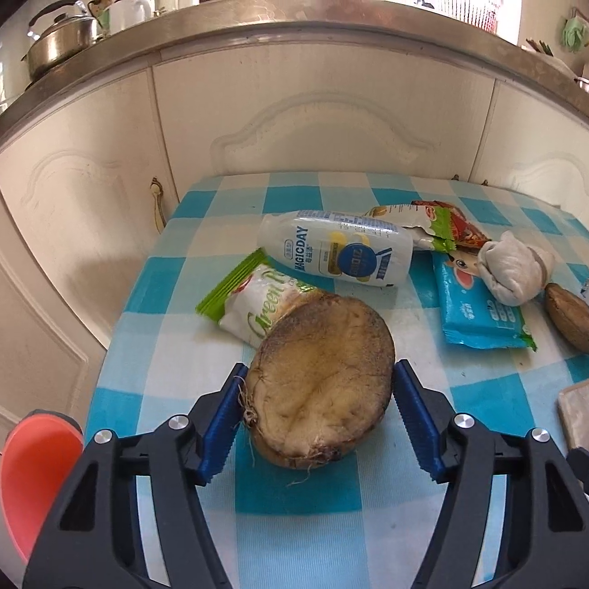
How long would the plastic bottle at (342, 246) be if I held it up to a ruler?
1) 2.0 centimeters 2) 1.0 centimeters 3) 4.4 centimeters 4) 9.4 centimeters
4)
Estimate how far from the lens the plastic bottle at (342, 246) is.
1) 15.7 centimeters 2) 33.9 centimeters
1)
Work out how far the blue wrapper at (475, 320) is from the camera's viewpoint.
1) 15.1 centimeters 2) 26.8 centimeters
1)
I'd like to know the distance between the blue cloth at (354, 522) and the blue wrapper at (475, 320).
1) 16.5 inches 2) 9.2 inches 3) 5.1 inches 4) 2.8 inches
3)
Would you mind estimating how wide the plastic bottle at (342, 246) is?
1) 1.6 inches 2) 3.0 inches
1)
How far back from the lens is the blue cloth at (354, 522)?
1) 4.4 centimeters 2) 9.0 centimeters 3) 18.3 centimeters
2)
